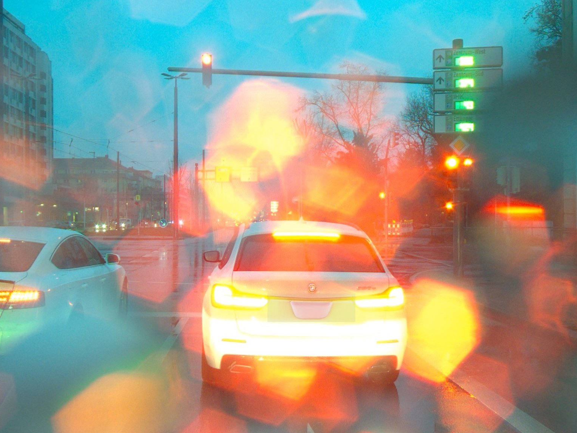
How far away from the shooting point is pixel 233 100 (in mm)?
68234

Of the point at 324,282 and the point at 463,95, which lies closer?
the point at 324,282

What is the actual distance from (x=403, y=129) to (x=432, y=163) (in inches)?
46.5

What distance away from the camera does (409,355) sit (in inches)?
192

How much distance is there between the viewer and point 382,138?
16.9m

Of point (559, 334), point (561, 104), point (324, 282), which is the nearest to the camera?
point (324, 282)

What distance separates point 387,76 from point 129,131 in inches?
1363

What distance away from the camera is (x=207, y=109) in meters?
68.1

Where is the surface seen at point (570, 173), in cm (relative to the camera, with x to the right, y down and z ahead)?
(726, -105, 1590)

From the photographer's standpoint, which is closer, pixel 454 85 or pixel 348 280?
pixel 348 280

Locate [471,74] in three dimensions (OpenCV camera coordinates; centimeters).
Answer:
(488, -361, 1641)

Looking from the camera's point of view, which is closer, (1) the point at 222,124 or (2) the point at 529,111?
(2) the point at 529,111

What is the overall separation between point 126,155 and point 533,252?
33.0 metres

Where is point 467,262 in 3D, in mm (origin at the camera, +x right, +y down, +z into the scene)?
(1420, 348, 4871)

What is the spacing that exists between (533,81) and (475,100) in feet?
4.87

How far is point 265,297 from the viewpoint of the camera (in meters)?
4.83

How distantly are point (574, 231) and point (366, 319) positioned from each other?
15814 millimetres

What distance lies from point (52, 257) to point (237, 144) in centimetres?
6385

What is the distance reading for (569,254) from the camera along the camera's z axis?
1879 centimetres

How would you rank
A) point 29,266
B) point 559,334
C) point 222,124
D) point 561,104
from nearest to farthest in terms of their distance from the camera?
point 29,266
point 559,334
point 561,104
point 222,124

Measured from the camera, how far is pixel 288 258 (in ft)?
16.1

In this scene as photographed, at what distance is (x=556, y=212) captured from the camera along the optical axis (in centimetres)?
1605

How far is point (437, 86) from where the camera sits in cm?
1656
